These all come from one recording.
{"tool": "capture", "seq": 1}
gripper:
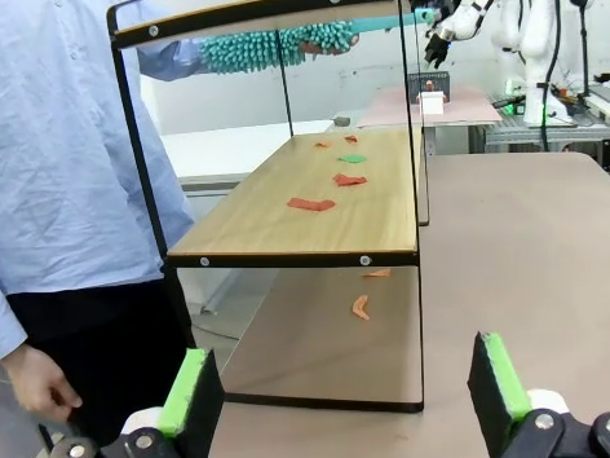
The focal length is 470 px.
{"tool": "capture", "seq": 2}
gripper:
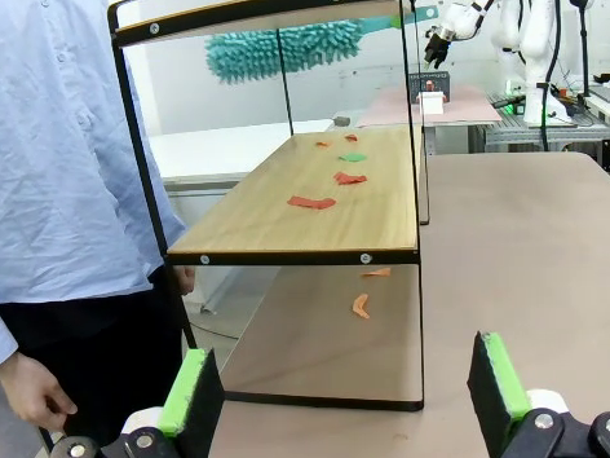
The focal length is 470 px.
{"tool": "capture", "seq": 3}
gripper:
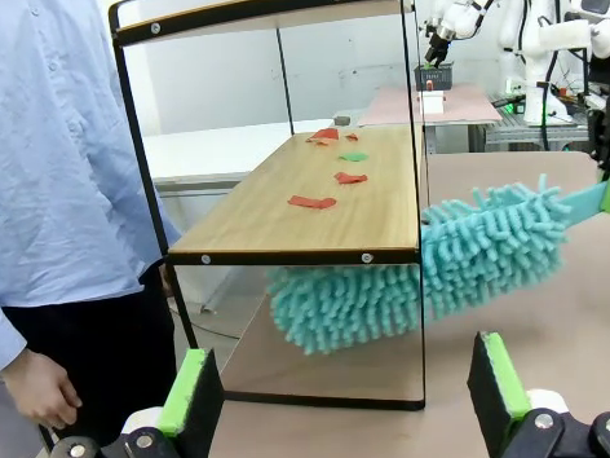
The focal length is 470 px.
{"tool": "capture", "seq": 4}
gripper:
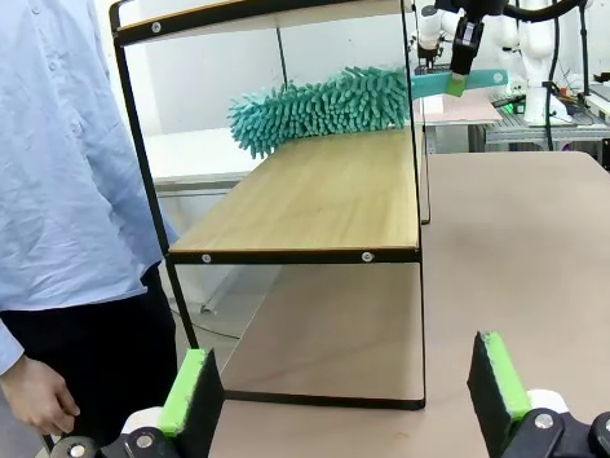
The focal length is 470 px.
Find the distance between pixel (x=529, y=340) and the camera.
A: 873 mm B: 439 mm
B: 439 mm
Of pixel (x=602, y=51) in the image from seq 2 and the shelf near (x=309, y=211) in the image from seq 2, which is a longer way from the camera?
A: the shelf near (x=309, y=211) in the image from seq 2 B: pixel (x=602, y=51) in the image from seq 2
B: pixel (x=602, y=51) in the image from seq 2
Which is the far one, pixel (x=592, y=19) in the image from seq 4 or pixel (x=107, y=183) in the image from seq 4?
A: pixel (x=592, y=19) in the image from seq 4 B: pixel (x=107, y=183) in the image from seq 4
A: pixel (x=592, y=19) in the image from seq 4
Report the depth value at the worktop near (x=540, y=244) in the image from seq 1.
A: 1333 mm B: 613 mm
B: 613 mm
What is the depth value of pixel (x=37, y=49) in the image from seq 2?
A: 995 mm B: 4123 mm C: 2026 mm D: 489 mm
D: 489 mm
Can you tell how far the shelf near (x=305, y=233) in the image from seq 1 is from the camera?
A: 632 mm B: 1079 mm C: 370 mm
C: 370 mm
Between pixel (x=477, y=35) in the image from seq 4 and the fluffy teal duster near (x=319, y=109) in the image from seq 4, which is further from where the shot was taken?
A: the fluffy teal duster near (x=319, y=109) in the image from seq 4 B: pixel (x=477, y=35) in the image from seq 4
A: the fluffy teal duster near (x=319, y=109) in the image from seq 4
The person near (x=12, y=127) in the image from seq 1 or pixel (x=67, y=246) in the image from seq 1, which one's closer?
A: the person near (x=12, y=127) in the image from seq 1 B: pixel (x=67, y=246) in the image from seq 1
A: the person near (x=12, y=127) in the image from seq 1
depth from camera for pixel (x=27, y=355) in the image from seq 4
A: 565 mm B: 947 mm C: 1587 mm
A: 565 mm
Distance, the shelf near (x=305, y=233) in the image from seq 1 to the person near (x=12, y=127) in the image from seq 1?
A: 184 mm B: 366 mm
B: 366 mm
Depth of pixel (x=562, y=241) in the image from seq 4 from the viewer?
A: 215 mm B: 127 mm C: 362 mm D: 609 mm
D: 609 mm
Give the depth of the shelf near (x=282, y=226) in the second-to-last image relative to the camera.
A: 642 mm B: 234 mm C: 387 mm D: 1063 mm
C: 387 mm
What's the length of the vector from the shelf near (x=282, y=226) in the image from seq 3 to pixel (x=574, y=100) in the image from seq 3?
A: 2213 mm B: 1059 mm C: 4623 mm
A: 2213 mm
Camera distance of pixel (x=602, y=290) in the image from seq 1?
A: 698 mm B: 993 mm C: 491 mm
C: 491 mm
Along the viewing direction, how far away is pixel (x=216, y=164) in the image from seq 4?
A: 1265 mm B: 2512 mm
A: 1265 mm
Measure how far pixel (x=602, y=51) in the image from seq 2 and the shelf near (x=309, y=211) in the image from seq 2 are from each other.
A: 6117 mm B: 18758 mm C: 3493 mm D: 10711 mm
C: 3493 mm
